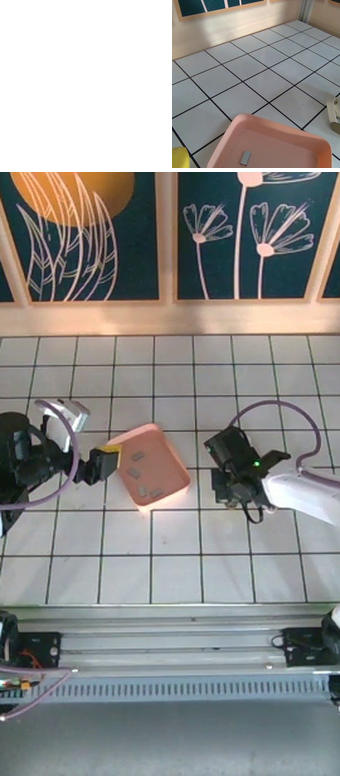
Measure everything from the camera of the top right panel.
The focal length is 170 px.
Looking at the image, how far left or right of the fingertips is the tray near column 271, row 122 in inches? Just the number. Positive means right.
0.3
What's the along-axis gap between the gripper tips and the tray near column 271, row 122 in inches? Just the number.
7.5
